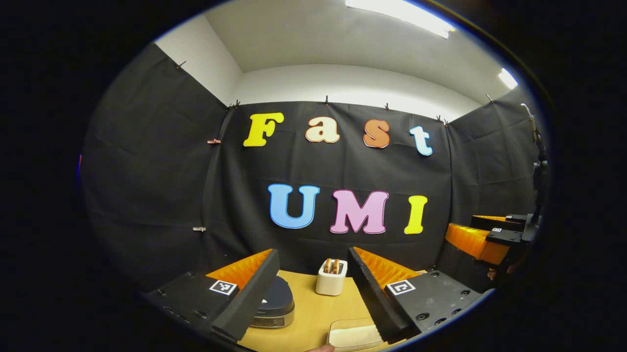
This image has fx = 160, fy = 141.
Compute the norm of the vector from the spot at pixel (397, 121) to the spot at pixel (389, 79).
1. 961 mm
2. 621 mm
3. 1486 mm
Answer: 1. 961 mm
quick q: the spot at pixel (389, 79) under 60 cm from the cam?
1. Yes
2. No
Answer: 2. No
